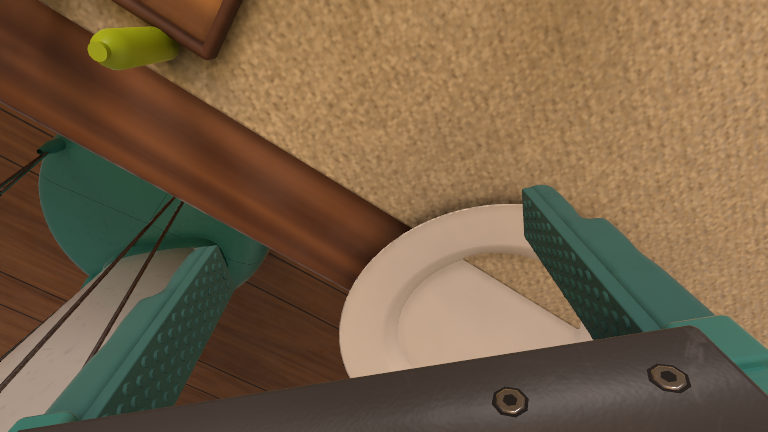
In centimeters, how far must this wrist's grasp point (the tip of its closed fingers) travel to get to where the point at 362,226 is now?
20.2

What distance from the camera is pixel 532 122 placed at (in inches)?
12.06

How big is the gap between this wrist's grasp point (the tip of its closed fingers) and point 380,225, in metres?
0.201

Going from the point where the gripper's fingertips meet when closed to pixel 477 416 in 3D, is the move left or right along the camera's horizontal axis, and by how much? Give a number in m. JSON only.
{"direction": "right", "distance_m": 0.017}

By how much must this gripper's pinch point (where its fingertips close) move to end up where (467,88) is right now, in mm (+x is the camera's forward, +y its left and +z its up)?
(144, -65, 101)

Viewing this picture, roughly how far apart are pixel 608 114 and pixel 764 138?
0.123m

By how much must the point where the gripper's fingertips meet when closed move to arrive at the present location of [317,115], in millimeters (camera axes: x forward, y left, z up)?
(152, 44, 83)

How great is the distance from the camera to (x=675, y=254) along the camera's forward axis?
1.165ft

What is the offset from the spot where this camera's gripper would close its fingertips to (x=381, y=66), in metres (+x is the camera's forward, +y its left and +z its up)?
(0.137, -0.003, 0.114)

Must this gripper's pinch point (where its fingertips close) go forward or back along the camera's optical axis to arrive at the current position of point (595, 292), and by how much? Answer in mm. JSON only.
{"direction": "back", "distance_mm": 57}

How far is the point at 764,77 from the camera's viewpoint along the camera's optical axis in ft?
0.957

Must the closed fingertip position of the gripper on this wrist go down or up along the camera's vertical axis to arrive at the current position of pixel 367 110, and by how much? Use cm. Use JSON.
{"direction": "up", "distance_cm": 8.7}

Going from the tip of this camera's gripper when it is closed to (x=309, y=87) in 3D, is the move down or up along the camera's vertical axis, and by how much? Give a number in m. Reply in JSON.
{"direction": "up", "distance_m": 0.101}

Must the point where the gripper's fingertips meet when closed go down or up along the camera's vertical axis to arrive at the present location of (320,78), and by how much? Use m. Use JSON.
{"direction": "up", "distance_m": 0.107}

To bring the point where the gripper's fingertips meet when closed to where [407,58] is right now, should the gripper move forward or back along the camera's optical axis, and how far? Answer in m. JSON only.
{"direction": "forward", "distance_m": 0.135}

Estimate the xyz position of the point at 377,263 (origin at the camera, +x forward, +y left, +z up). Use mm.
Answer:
(347, 5, -40)

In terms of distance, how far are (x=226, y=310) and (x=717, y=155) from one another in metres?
1.308

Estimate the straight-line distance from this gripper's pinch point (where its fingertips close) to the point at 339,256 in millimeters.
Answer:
219

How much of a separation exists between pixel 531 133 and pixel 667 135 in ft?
0.336

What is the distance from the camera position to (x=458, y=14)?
0.903 feet
